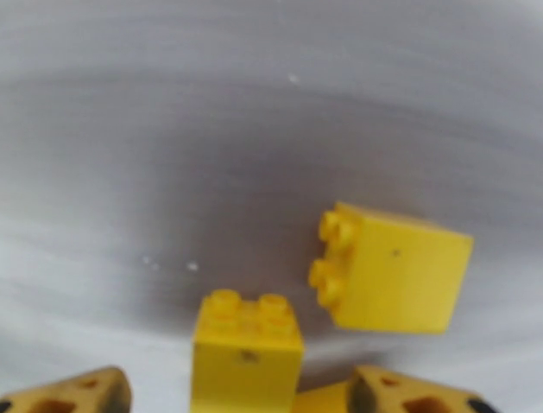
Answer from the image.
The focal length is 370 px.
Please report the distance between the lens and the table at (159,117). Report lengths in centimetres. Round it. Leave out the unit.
11
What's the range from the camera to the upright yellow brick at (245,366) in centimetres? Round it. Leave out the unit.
9
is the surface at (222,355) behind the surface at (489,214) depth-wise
Nope.
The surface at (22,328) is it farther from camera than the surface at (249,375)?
Yep.
